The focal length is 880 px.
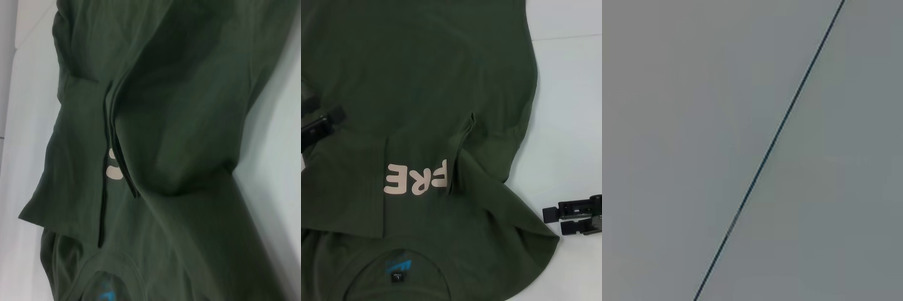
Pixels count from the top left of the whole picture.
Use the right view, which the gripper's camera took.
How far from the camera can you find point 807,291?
1181mm

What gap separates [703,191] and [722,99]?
0.130 metres

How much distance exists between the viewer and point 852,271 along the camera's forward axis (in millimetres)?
1148

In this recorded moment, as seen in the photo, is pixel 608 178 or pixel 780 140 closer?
pixel 608 178

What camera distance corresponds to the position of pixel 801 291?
3.890 feet

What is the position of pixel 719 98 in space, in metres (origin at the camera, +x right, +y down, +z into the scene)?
(-0.045, -0.070, 1.217)

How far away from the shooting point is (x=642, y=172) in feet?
3.840

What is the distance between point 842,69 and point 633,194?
34.5 centimetres

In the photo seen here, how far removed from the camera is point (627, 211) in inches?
46.21

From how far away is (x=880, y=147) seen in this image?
1187 mm

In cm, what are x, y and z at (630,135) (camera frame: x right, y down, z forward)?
(-15.3, -1.7, 114.3)

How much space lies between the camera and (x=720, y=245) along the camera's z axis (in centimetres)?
129.2

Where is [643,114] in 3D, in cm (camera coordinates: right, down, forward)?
(-13.7, -4.5, 114.8)

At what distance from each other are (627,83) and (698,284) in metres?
0.330

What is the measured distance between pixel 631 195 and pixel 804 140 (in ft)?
0.854

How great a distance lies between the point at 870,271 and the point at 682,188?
28.2cm

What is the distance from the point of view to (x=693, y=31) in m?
1.162

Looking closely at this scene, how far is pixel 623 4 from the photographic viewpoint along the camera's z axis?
1.090 meters

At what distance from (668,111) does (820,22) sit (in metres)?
0.278
